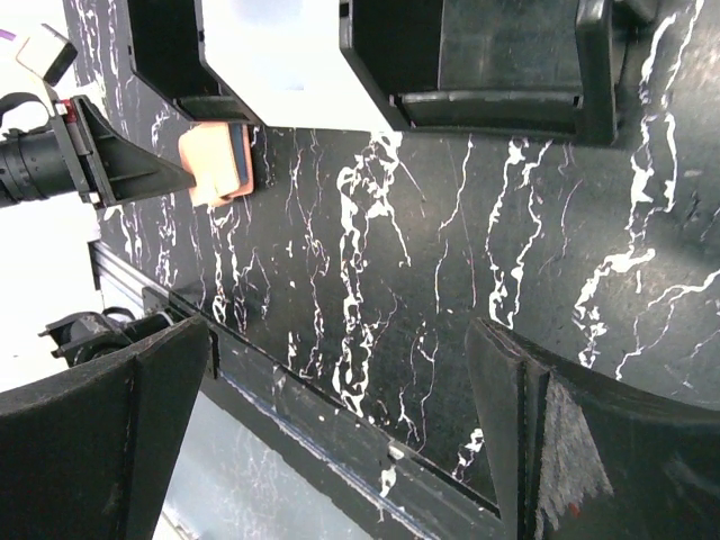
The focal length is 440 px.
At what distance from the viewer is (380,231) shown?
0.33 m

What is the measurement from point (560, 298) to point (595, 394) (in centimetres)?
18.5

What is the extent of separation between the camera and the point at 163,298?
63.2 cm

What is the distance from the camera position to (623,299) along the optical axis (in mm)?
229

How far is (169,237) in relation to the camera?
57.1 cm

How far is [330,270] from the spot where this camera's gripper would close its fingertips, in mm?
229

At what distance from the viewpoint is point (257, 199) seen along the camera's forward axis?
422mm

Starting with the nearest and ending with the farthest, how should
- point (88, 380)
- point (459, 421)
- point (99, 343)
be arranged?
point (88, 380) → point (459, 421) → point (99, 343)

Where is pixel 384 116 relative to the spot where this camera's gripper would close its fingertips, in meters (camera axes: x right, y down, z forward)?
(0.021, -0.107, 0.103)

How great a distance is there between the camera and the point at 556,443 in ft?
0.28

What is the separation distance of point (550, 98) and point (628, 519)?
0.562 ft

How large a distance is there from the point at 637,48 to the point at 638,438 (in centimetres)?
20.6

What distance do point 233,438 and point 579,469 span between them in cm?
58.6

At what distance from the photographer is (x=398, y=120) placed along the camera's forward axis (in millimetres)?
249

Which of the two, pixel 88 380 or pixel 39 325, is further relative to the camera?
pixel 39 325

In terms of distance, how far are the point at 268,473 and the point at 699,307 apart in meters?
0.49

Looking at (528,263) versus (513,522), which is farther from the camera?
(528,263)

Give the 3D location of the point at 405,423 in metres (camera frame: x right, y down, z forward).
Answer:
(0.036, 0.121, 0.360)

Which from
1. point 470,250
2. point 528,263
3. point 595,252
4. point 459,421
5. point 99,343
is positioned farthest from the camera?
point 99,343

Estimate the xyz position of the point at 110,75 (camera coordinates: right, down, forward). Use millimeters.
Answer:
(-329, -261, 575)

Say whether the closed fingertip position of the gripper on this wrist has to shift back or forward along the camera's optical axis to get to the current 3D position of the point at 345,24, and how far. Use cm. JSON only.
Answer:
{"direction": "forward", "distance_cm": 5.9}

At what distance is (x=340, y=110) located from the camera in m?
0.28

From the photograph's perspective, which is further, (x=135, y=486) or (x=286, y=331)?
(x=286, y=331)

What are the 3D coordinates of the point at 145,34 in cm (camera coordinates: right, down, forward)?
(-17.5, -19.5, 35.6)

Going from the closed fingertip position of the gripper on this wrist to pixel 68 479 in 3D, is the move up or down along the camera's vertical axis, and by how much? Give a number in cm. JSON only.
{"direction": "down", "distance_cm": 1.8}

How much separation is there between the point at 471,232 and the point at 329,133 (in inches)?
5.49

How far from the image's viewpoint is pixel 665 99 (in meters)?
0.20
